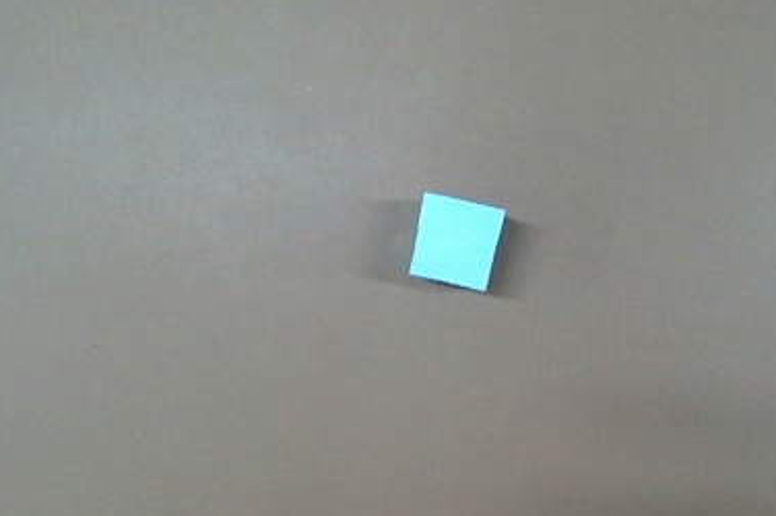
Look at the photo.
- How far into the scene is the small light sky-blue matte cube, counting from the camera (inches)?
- The camera is 22.4 inches from the small light sky-blue matte cube.
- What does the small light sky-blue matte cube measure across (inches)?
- 2.3 inches wide.
